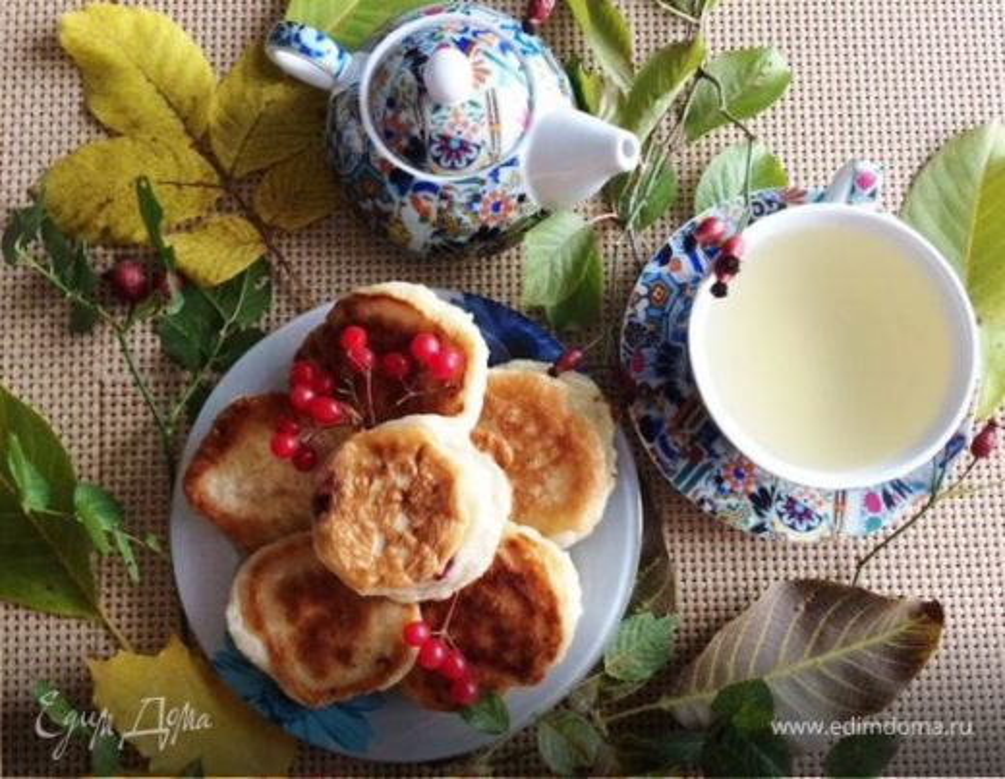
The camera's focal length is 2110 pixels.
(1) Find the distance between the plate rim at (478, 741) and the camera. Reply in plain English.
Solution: I'd estimate 862 mm.
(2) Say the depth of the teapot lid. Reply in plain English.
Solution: 815 mm or so.
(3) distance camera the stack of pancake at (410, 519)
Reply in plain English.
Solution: Estimated at 810 mm.
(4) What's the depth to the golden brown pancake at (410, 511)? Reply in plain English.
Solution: It's roughly 810 mm from the lens.
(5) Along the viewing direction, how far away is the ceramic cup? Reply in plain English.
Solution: 839 mm from the camera.
